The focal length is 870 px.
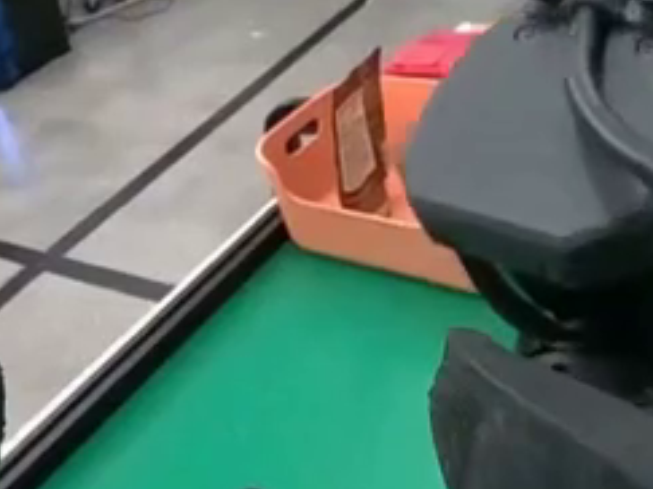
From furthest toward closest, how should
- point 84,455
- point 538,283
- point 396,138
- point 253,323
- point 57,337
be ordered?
point 57,337, point 396,138, point 253,323, point 84,455, point 538,283

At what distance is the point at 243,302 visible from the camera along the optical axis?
2.006 feet

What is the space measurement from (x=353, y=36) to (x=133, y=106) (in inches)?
36.58

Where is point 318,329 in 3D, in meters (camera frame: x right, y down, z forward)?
(-0.008, 0.055, 0.582)

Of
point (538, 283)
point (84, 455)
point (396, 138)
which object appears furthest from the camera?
point (396, 138)

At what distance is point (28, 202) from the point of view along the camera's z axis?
108.28 inches

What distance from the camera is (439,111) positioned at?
0.736ft

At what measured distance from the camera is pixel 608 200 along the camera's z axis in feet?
0.65

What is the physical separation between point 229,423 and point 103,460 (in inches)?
3.01

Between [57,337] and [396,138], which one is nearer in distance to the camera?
[396,138]

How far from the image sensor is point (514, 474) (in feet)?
0.30

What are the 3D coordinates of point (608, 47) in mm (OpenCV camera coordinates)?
(63, -46, 218)

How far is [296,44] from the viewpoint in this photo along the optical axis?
142.64 inches

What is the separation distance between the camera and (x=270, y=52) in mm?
3574

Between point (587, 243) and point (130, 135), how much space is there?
3004 mm

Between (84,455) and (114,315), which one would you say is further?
(114,315)

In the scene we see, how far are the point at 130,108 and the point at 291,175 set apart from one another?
2.78 metres

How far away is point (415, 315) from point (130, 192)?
2239 millimetres

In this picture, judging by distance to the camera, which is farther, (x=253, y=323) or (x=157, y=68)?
(x=157, y=68)

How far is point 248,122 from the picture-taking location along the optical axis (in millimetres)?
3044

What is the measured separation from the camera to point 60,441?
0.49 meters

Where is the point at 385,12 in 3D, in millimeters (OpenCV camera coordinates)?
(226, -972, 3756)

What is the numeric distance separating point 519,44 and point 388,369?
1.123 feet
